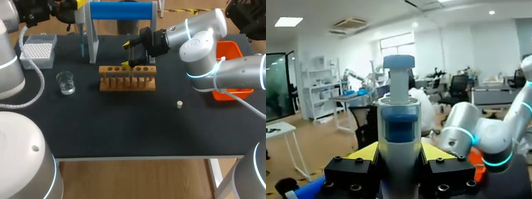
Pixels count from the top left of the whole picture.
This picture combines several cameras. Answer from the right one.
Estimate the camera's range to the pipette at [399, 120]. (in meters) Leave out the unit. 0.08
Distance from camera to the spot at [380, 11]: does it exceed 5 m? no
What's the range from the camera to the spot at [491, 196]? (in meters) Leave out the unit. 0.47
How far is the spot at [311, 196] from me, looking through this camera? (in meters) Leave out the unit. 0.28
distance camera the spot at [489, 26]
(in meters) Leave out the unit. 4.23
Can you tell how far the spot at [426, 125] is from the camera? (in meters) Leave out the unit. 2.03
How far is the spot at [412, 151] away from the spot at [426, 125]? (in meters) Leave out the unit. 1.99
